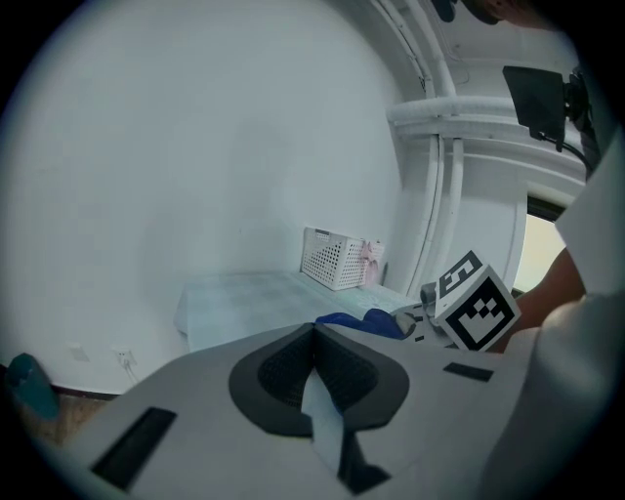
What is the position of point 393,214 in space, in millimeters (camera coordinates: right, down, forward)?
(738, -337, 1217)

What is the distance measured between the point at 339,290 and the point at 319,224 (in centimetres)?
33.0

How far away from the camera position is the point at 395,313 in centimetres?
19.6

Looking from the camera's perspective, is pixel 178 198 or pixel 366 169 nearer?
pixel 178 198

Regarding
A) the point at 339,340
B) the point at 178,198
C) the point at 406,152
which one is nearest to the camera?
the point at 339,340

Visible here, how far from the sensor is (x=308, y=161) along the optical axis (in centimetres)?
57.7

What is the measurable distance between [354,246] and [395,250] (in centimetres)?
106.5

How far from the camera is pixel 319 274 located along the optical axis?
60.1cm

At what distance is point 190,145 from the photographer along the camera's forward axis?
30.9 cm

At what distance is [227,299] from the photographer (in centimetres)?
34.9

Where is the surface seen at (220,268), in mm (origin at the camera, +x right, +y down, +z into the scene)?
(-322, 59, 472)

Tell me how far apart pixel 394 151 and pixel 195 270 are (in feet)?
4.985

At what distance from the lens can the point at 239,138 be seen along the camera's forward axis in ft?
1.286

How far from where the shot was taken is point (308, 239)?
65.4 cm

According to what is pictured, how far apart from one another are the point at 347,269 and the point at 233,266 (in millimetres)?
420

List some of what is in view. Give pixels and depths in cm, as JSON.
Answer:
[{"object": "table", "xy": [249, 299], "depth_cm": 38.1}, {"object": "cloth", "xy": [356, 322], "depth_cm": 17.9}]

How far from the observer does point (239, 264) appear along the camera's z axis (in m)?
0.516

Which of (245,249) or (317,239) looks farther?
(317,239)
